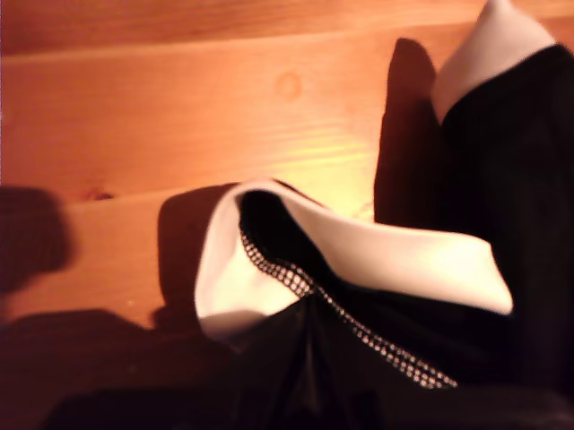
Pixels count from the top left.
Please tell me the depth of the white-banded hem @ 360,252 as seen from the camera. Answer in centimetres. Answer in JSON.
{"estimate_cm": 10.9}
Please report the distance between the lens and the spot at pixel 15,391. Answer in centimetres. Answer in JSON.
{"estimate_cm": 11.4}
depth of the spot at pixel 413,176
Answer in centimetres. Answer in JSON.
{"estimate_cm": 15.1}
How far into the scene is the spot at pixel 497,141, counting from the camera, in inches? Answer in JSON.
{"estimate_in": 4.5}
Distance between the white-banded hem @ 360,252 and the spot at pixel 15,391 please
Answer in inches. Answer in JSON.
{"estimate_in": 4.1}
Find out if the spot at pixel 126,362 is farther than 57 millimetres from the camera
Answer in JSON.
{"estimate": true}
